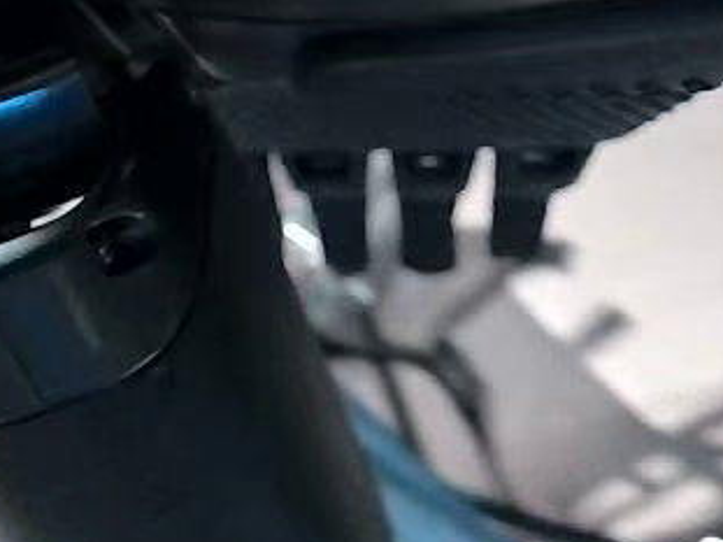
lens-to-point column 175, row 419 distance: 6.5 centimetres
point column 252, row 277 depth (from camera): 7.2 centimetres
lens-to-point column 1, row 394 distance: 6.0 centimetres
